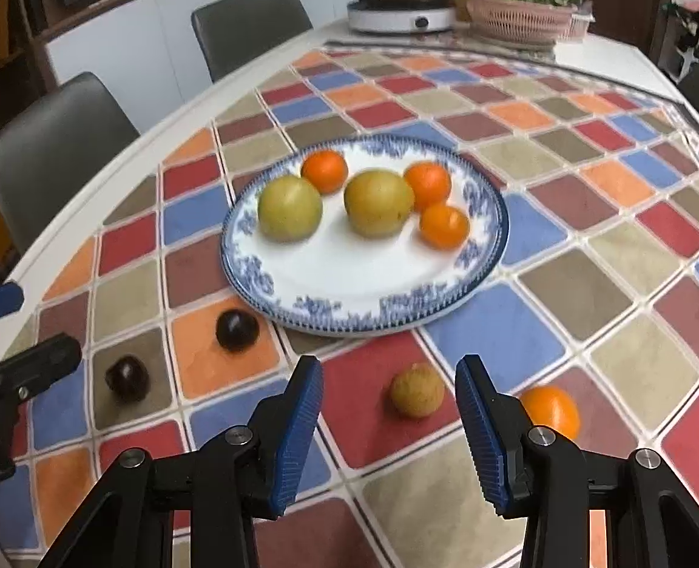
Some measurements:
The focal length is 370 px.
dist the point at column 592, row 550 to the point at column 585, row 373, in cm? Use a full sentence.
distance from the point at column 592, row 550 to the point at column 585, row 373 is roughly 10.6 centimetres
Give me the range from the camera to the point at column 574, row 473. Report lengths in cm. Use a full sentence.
The point at column 574, row 473 appears at a camera distance of 6.0 centimetres.
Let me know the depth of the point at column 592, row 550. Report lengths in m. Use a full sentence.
The point at column 592, row 550 appears at a camera distance of 0.121 metres.
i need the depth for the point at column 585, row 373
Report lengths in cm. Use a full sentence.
The point at column 585, row 373 lies at roughly 18.4 centimetres from the camera.
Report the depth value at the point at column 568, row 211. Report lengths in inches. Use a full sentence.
From where the picture was taken, the point at column 568, row 211 is about 10.6 inches away.
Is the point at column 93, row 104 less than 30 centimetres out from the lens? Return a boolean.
false
